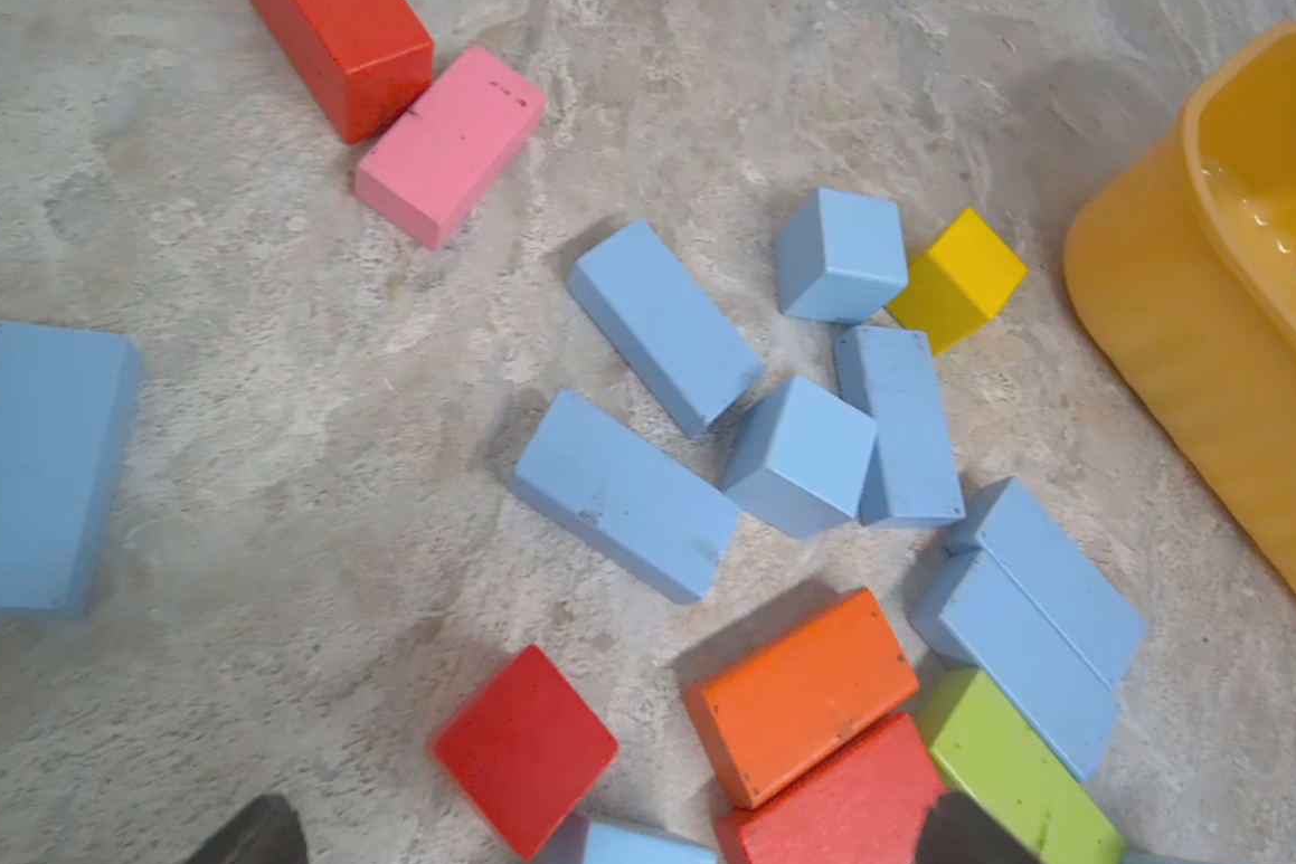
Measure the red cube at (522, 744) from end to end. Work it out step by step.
True size: about 2.9 cm
Edge pixels: (476, 694), (577, 805)
Size in pixels = sqrt((577 - 476)^2 + (805 - 694)^2) = 150 px
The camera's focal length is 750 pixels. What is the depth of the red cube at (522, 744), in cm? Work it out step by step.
Depth = focal length * true size / size in pixels = 750 * 2.9 / 150 = 14.5 cm
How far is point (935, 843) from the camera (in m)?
0.090
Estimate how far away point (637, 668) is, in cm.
19.6
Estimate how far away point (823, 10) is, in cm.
30.3
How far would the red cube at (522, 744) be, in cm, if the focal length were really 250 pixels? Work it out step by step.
Depth = focal length * true size / size in pixels = 250 * 2.9 / 150 = 4.8 cm
